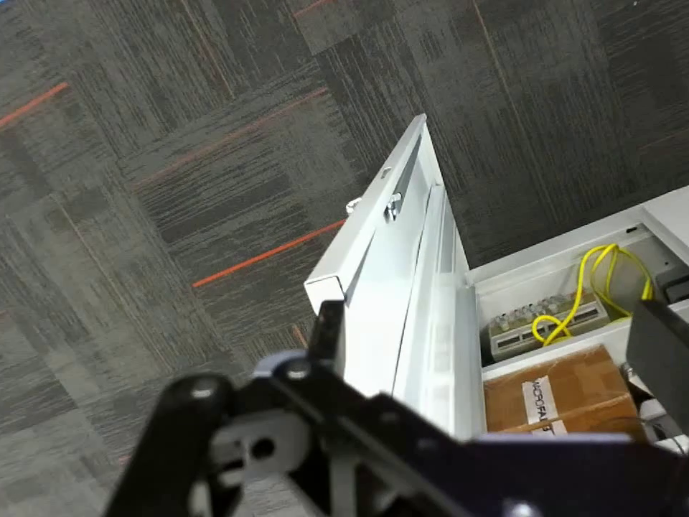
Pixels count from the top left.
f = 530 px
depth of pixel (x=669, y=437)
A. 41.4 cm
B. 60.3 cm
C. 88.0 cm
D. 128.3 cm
C
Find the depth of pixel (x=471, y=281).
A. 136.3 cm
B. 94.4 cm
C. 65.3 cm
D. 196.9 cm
A
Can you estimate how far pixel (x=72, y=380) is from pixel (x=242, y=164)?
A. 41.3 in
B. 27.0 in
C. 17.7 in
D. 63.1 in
A
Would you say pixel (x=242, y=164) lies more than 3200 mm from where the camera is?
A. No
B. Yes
A
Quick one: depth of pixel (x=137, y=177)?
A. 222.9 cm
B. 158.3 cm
B
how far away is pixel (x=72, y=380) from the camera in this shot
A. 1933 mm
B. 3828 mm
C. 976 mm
A
